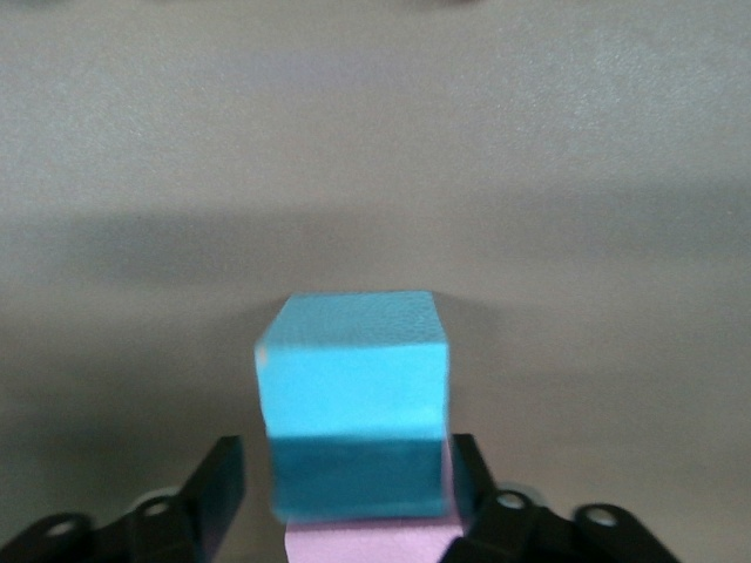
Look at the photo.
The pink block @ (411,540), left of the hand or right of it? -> right
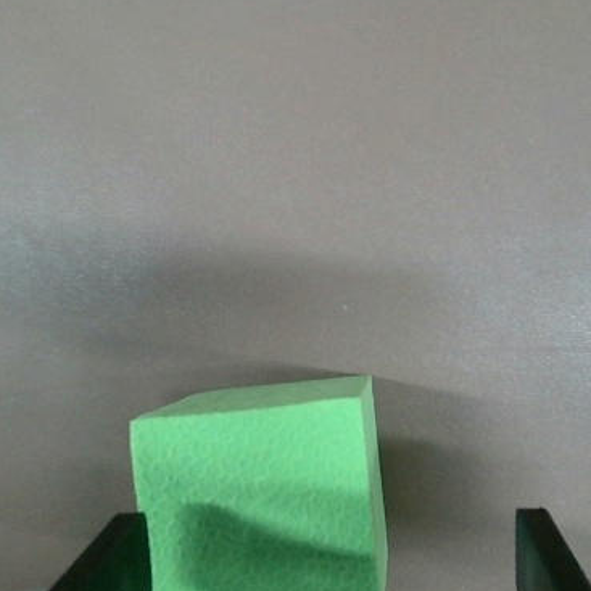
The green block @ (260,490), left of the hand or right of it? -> left
